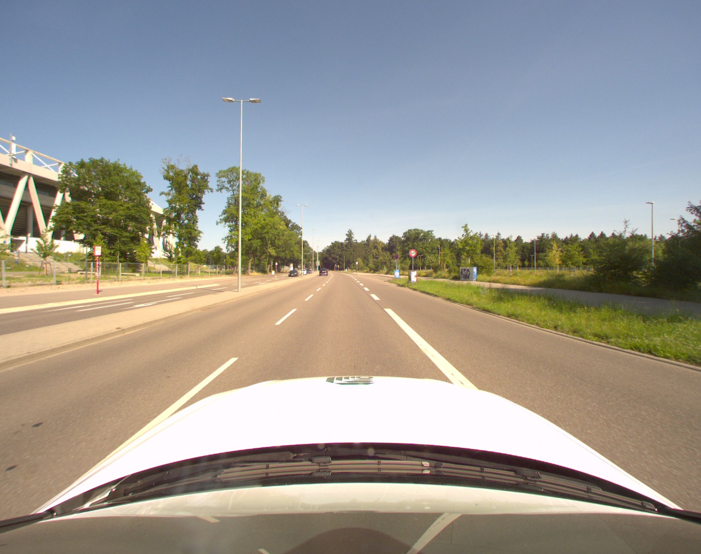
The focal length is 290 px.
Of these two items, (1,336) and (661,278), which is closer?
(1,336)

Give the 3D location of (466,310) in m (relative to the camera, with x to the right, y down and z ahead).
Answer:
(4.25, 1.21, 10.73)

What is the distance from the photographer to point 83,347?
590cm

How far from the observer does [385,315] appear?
9.37m

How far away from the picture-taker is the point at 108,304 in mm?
14349

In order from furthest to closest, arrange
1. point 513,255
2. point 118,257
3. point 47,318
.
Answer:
point 513,255, point 118,257, point 47,318

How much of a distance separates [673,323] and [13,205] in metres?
92.7

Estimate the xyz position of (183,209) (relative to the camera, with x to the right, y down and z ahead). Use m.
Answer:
(-27.46, -10.90, 46.54)

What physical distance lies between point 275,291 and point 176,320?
1069 cm

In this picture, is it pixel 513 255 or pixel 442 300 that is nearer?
pixel 442 300

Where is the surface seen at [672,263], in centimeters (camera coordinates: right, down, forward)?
(1346, -56, 1232)

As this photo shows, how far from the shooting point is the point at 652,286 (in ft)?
46.8

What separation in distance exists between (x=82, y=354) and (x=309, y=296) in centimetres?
1118

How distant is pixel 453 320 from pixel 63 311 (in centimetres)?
1562

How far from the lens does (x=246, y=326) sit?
7.78m

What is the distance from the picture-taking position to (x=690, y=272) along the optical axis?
1202cm

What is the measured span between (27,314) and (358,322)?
13.1 meters

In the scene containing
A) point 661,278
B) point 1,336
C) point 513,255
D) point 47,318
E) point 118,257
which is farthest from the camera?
point 513,255

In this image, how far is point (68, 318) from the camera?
992cm

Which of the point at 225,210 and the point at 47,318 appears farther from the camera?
the point at 225,210

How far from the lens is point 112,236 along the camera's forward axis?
43.6 metres

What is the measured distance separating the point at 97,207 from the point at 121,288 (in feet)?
92.2

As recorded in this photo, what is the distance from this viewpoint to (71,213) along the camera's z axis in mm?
39952
